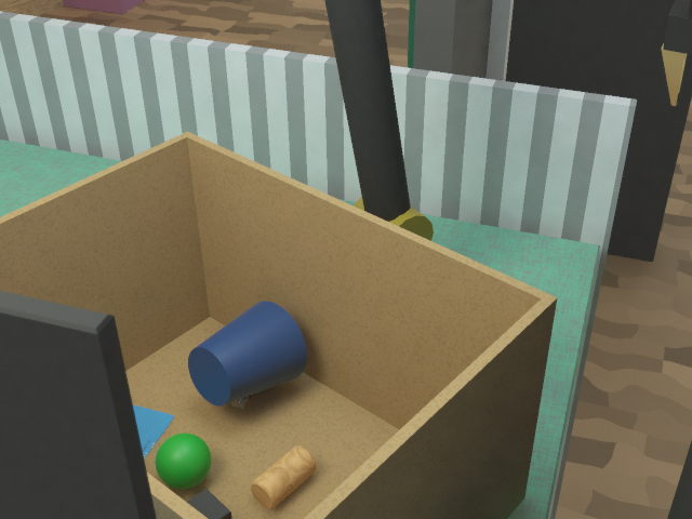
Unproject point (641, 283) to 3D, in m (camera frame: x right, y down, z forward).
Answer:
(0.684, 0.056, 2.022)

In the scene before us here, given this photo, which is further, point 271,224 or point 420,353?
point 271,224

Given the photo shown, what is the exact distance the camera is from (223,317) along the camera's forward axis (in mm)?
948

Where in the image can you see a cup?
[249, 355]

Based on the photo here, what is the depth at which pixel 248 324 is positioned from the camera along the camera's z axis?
0.81 m

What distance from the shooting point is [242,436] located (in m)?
0.82

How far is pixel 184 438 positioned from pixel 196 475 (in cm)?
3.2

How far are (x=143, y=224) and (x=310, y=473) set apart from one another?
279 millimetres

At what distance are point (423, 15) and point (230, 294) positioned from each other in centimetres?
99.6

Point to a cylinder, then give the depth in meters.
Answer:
(283, 477), 0.750 meters

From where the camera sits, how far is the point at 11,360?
0.25m

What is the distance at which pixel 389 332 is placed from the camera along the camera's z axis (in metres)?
0.77

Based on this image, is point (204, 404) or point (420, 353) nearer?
point (420, 353)

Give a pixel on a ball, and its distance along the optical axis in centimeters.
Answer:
(183, 461), 74.7 centimeters

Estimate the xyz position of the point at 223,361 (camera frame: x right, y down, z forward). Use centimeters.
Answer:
(-10.7, 8.9, 78.2)

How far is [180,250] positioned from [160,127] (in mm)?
379

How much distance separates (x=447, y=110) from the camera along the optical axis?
1060 mm

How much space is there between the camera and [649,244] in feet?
6.77

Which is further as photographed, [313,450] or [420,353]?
[313,450]

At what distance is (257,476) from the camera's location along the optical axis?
0.79 meters
